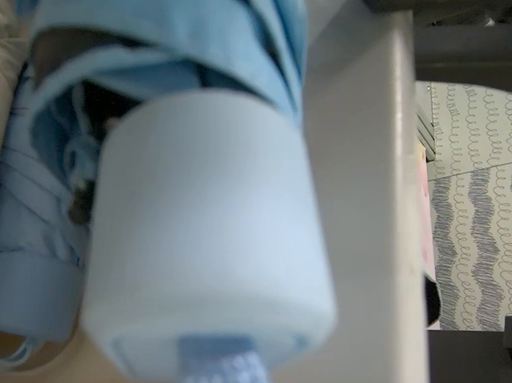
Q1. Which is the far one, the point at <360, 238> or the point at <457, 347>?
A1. the point at <457, 347>

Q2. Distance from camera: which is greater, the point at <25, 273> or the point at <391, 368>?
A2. the point at <25, 273>

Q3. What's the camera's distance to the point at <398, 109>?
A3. 7.8 centimeters

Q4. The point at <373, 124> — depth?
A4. 7.9 centimeters

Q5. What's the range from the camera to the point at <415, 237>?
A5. 7.0 centimeters

